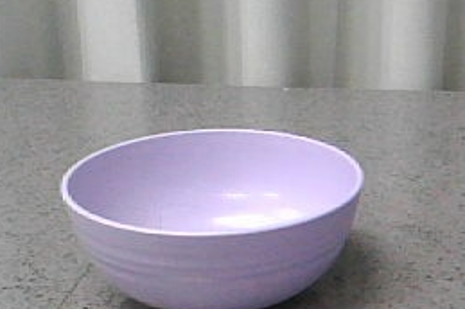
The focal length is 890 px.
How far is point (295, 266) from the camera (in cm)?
36.1
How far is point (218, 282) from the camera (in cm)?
35.0
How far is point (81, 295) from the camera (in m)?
0.41
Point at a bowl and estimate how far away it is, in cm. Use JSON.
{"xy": [250, 245], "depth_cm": 34.2}
